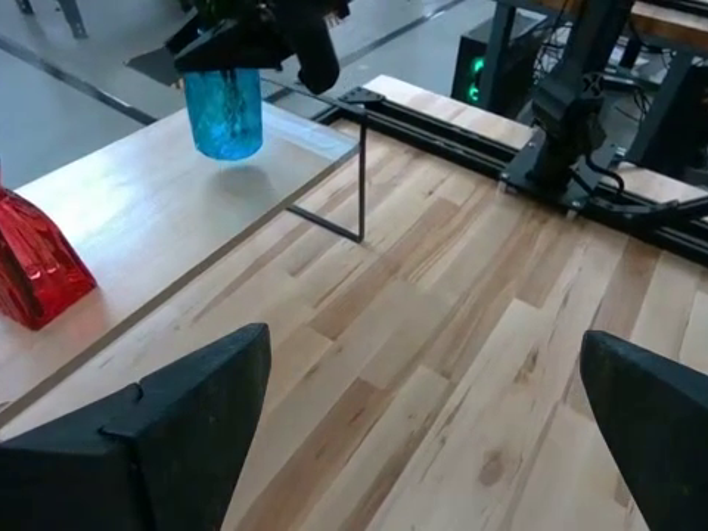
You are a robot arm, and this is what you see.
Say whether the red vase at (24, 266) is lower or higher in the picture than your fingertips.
higher
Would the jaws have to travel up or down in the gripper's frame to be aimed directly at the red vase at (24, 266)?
down
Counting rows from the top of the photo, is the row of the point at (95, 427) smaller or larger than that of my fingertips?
larger
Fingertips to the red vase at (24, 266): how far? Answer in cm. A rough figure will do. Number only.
31
